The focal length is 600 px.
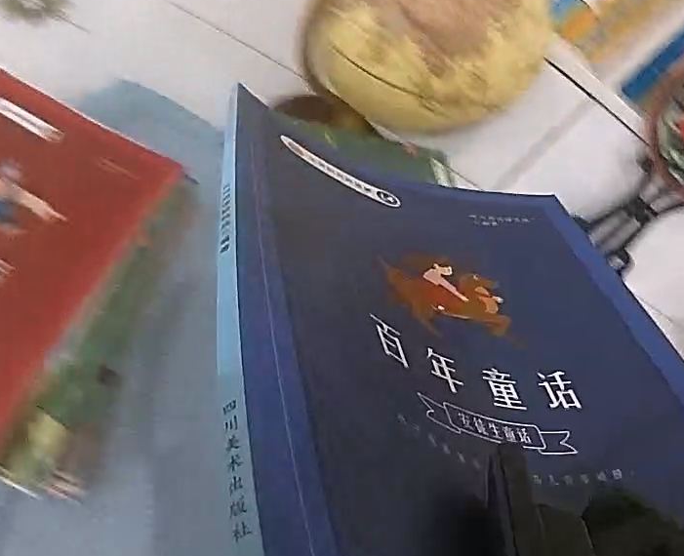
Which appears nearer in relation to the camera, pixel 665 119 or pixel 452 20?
pixel 452 20

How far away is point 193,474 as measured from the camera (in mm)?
308

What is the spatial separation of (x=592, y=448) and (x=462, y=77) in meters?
0.302

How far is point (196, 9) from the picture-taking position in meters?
0.569

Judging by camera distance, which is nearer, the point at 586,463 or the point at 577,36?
the point at 586,463

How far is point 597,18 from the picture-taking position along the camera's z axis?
0.552m

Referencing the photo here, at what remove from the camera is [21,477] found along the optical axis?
0.224m

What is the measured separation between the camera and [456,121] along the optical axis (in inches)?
17.01

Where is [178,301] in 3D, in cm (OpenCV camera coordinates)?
(-10.4, 1.4, 36.8)

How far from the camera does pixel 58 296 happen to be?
0.273 metres

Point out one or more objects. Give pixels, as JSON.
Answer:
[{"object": "blue book", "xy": [451, 361]}]

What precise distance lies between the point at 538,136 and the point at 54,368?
0.540 m

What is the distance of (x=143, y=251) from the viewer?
33.6 cm

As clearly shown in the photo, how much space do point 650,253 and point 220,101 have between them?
54.5cm

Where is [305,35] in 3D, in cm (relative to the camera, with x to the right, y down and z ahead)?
(-3.2, -18.2, 42.7)

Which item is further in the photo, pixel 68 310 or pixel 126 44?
pixel 126 44

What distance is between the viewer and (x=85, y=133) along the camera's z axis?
13.53 inches

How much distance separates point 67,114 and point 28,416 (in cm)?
19.8
